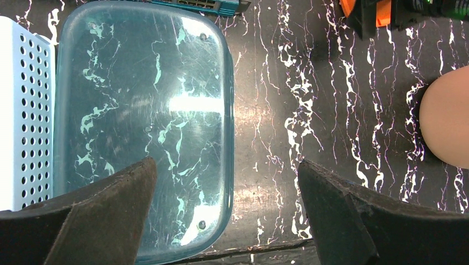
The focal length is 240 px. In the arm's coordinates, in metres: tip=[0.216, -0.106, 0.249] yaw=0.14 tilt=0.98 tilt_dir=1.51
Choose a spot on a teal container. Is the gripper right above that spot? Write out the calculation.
Teal container: at (144, 94)
Going straight down, the gripper lands at: (187, 156)
Gap right in the image ≈ -0.067 m
Gap up in the image ≈ 0.095 m
Image right, in the arm's axes = (cos(yaw), sin(yaw)) = (cos(0.14), sin(0.14)) = (0.990, 0.140)
Image up, in the arm's axes = (-sin(yaw), cos(yaw)) = (-0.140, 0.990)
Move = gap right · image right + gap up · image up = -0.067 · (0.990, 0.140) + 0.095 · (-0.140, 0.990) = (-0.080, 0.085) m
Goal = tip + move = (0.216, -0.106) + (-0.080, 0.085) = (0.136, -0.021) m
Distance to move = √((-0.080)² + 0.085²) = 0.117 m
Lined up (within 0.02 m)? 0.117 ≥ 0.02, so no
